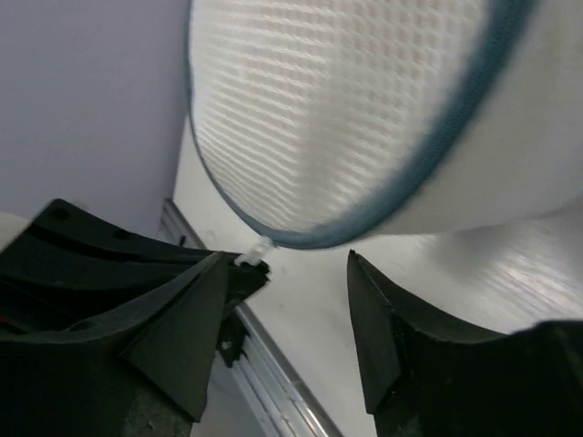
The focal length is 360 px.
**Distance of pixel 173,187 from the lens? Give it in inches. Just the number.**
29.3

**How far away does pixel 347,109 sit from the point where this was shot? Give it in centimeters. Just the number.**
9.6

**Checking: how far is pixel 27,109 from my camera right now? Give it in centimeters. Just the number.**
56.0

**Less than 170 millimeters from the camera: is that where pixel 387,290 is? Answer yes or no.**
Yes.

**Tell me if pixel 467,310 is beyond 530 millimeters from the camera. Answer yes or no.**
No.

